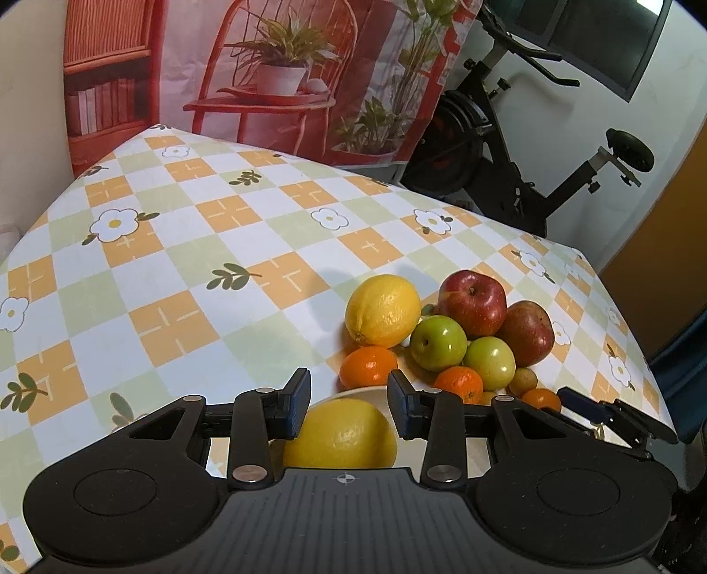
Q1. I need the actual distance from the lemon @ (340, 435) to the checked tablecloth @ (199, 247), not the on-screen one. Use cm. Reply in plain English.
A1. The distance is about 22.2 centimetres.

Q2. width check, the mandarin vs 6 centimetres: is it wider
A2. No

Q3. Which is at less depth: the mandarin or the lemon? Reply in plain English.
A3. The lemon, by the look of it.

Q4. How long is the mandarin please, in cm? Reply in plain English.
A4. around 4.1 centimetres

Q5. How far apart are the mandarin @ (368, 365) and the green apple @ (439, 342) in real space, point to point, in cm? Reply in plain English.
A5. It comes to 6.1 centimetres.

